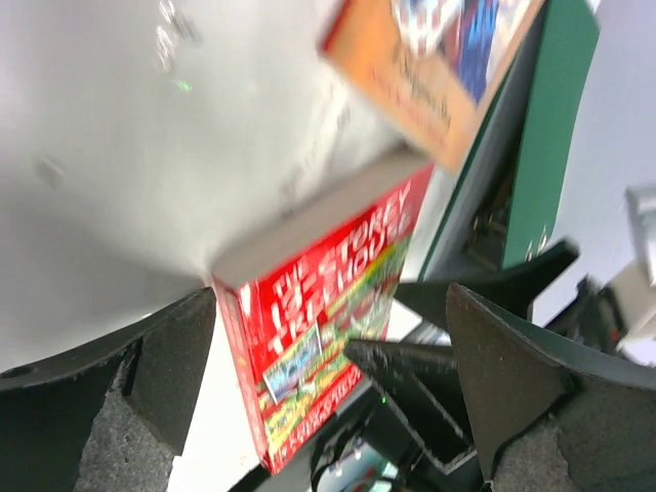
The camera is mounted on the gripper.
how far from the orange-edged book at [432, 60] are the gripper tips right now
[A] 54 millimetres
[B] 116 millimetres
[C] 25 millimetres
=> B
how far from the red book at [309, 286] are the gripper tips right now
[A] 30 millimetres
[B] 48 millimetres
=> A
